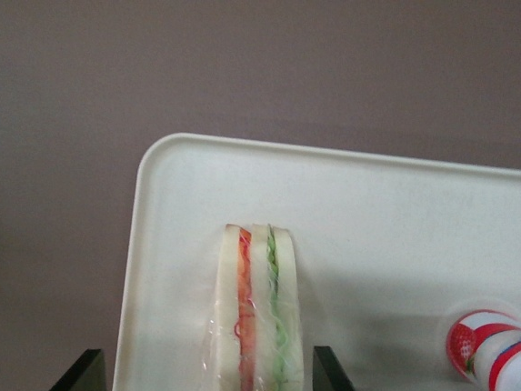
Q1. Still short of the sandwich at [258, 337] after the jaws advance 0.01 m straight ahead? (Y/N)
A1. Y

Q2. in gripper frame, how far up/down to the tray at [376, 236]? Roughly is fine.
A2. Go 1 in up.

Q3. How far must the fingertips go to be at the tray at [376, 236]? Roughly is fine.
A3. I'd put it at 6 in.

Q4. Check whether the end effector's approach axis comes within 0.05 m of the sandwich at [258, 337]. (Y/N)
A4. Y

